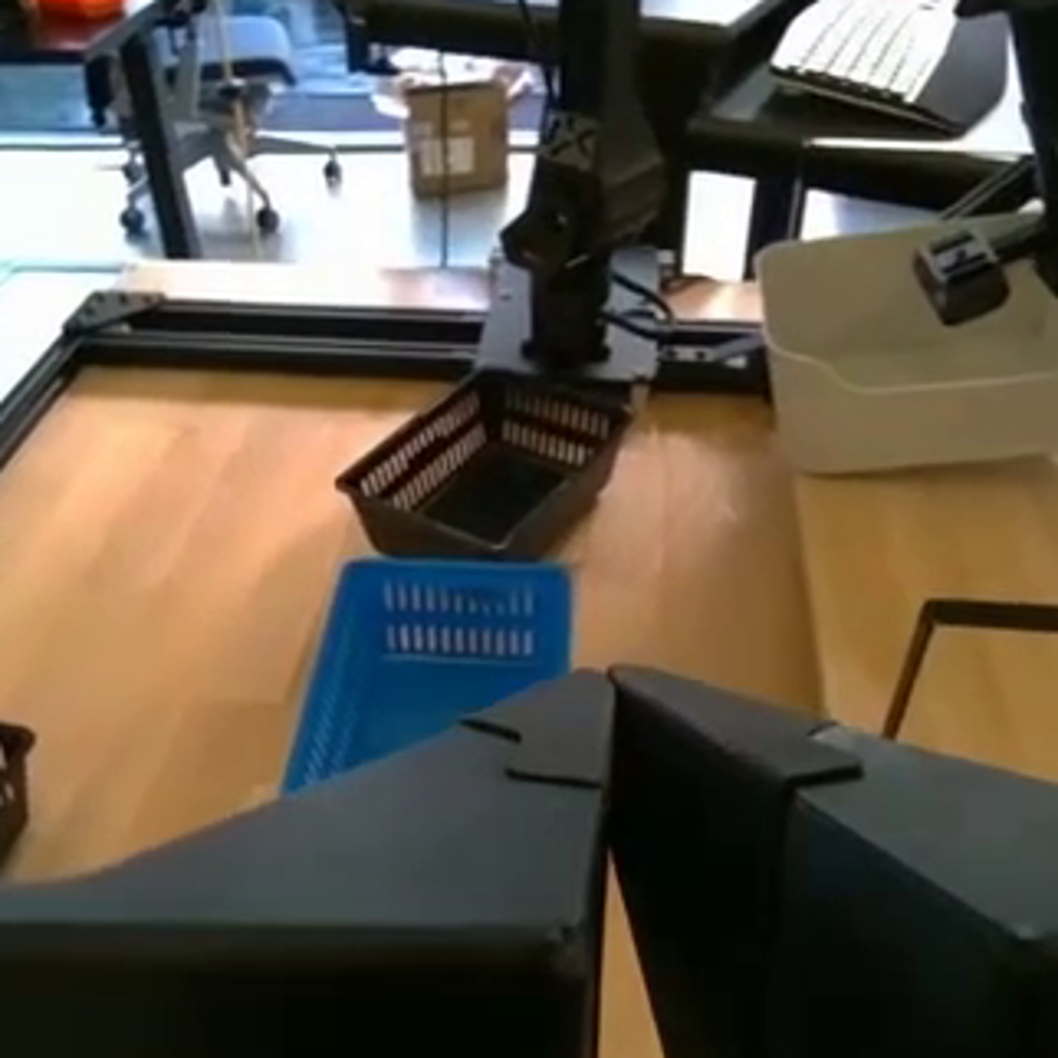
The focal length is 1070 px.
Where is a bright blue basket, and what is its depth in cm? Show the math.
Location: (445, 629)
Edges: (314, 680), (567, 579)
Size in pixels = sqrt((567 - 314)**2 + (680 - 579)**2) = 272 px
Real size ~ 13.7 cm
Distance = focal length * real size / size in pixels = 1070 * 13.7 / 272 = 53.9 cm
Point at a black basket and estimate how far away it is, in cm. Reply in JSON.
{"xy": [481, 481], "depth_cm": 71.6}
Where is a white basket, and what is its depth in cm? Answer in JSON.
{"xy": [905, 392], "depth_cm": 59.7}
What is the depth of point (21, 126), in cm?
380.5
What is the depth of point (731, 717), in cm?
8.2
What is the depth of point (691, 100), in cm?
113.9
